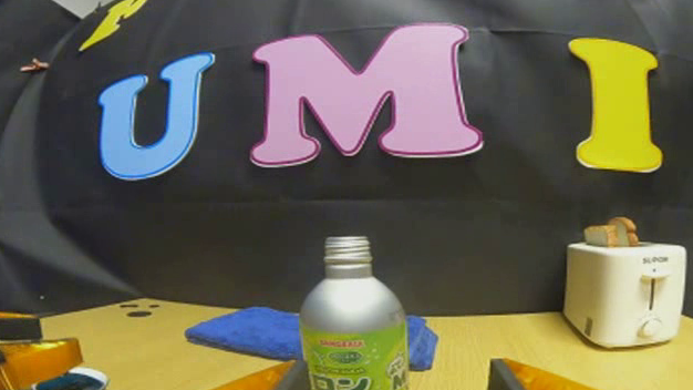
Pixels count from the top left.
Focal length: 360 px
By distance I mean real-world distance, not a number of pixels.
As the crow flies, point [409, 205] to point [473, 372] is 30cm.
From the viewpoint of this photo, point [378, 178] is 55cm away.
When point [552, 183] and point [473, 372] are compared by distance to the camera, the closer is point [473, 372].
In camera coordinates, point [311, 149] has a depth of 57cm.
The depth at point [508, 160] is 51cm.
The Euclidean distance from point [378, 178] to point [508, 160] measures 21cm.
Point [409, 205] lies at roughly 55cm from the camera.
